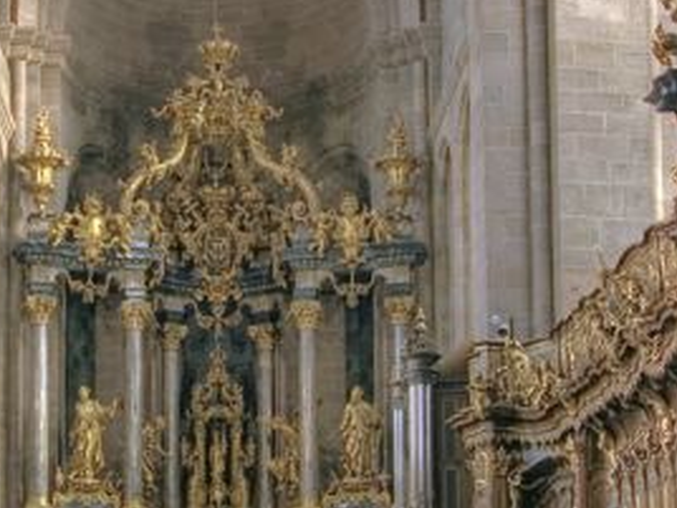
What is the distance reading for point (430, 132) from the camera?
3478cm

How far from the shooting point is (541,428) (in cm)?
2370

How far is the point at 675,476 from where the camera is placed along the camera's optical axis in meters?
18.9

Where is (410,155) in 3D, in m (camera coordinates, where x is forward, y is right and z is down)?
(33.60, 1.04, -1.42)

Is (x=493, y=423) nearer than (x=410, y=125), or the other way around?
(x=493, y=423)

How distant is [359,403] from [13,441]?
5005 millimetres

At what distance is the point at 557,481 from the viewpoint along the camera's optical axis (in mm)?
23583

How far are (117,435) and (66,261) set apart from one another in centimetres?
272

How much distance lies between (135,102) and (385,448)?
25.6 feet

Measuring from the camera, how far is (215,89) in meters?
34.5

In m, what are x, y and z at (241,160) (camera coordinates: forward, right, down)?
(35.26, -1.48, -1.42)

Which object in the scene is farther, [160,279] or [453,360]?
[160,279]

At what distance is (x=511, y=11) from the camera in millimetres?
26175

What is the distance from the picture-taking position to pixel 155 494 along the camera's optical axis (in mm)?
33704

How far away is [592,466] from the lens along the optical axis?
2200 centimetres

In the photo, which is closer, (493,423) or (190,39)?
(493,423)

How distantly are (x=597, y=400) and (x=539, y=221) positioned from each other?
4637 mm

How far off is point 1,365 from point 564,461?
12485mm

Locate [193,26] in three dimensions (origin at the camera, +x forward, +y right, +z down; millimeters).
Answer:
(37885, -2378, -3723)

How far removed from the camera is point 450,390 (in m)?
27.8

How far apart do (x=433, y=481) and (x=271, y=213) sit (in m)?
9.04
